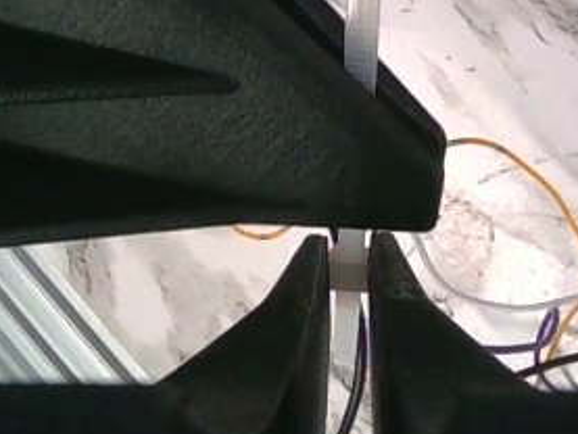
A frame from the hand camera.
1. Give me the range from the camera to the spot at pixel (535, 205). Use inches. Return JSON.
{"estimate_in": 9.8}
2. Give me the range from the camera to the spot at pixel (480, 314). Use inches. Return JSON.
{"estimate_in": 10.6}
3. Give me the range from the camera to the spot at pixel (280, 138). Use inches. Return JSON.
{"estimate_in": 4.5}
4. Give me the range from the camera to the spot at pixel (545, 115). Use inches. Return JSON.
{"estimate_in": 9.4}
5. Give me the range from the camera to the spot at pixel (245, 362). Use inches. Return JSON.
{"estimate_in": 3.5}
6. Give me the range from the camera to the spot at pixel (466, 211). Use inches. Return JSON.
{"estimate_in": 10.3}
